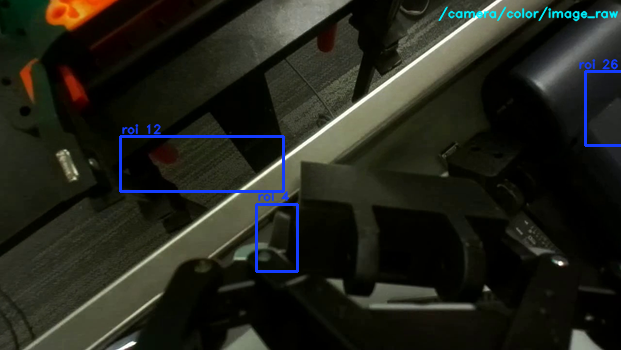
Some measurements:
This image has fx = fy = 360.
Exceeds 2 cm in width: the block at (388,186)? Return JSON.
{"value": true}
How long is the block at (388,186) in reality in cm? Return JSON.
{"value_cm": 6.2}
